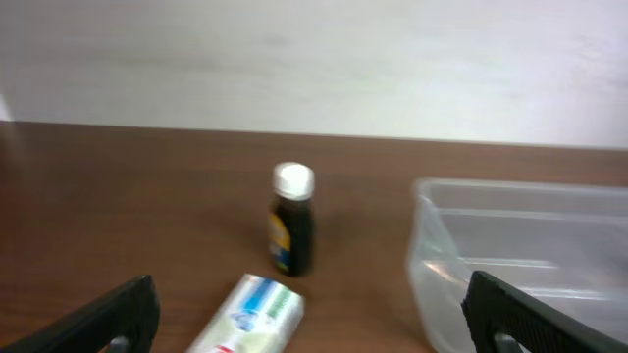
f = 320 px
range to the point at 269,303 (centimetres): 25.5
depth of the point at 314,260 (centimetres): 34.0
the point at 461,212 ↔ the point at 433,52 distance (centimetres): 36.1
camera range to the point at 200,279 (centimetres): 31.0
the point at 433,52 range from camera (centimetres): 55.8
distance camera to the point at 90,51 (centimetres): 55.1
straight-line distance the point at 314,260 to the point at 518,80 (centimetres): 52.4
